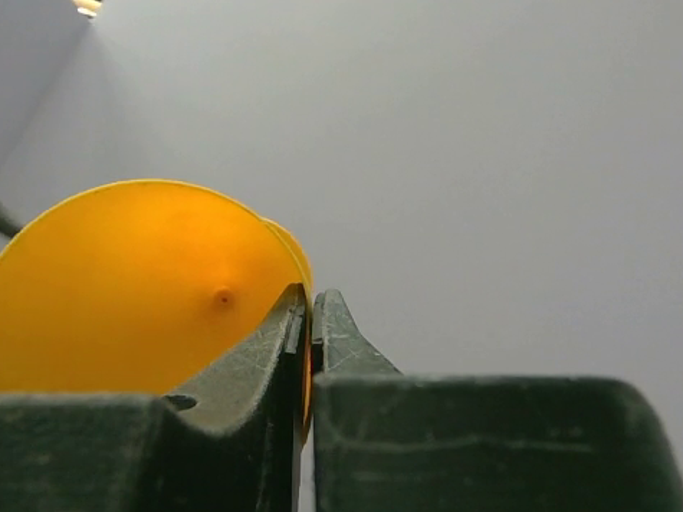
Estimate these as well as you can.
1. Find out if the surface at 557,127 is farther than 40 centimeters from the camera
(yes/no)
Yes
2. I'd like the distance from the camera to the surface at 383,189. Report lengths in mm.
665
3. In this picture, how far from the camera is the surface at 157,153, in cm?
73.2
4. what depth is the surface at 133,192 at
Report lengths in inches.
5.8
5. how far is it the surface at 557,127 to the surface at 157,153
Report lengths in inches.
19.6
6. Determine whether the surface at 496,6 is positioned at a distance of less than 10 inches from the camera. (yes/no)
No
